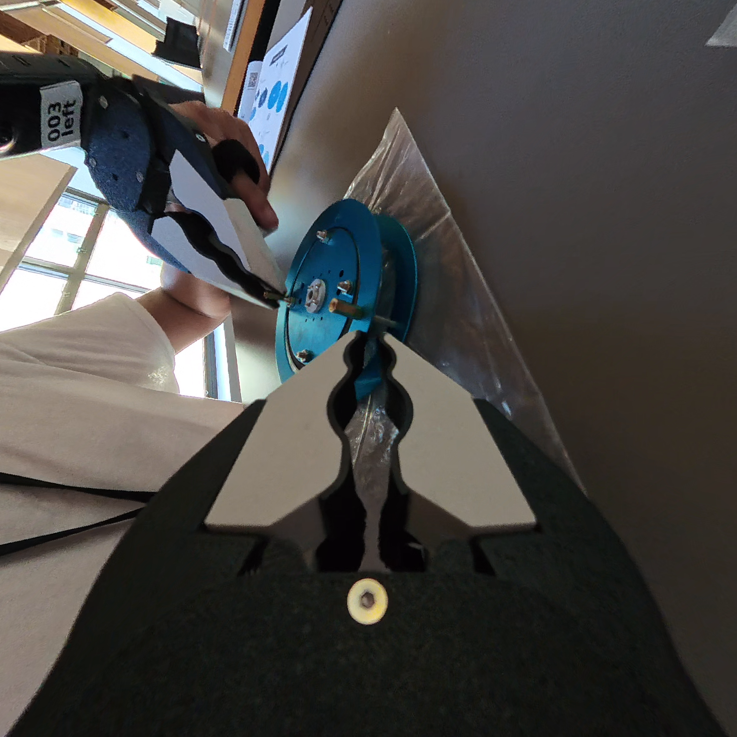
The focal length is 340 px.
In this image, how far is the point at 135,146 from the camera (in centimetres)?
21.3

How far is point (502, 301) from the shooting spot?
127 mm

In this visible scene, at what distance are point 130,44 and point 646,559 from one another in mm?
7677

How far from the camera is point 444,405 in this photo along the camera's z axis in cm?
9.3

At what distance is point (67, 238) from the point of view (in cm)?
261.0

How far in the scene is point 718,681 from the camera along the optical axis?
0.070 m

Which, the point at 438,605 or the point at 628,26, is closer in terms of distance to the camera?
the point at 438,605

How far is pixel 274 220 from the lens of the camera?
0.794 ft

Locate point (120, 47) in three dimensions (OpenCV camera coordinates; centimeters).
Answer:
(-351.0, -456.7, 486.2)

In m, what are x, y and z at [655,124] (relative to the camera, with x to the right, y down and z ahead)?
(0.083, -0.070, 0.095)

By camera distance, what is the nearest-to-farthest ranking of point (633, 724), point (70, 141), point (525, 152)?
point (633, 724)
point (525, 152)
point (70, 141)

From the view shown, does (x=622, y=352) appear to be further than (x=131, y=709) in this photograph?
Yes

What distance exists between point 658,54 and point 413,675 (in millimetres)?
162

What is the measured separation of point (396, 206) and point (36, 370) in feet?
1.184

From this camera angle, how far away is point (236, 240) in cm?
21.6

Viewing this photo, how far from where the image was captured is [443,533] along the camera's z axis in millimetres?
66

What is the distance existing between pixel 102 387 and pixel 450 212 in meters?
0.364

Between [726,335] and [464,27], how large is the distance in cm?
18.9

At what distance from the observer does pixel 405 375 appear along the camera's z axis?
0.346ft

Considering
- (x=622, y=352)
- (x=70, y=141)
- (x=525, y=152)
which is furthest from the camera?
(x=70, y=141)

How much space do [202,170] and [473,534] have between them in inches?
9.47

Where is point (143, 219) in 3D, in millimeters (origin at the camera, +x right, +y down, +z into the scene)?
(-157, -105, 239)

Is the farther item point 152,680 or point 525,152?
point 525,152
